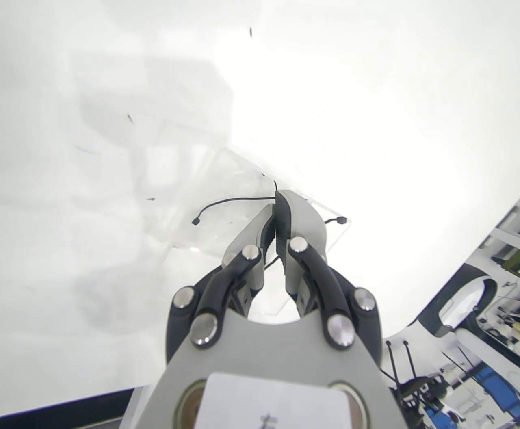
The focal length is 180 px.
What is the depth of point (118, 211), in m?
0.11
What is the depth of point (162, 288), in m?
0.15
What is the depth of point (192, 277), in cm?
15.3
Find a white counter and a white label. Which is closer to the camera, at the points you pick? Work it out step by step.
White counter: pixel (101, 264), depth ≈ 12.4 cm
White label: pixel (276, 401), depth ≈ 4.8 cm
Comparison: 4.8 < 12.4
Answer: white label
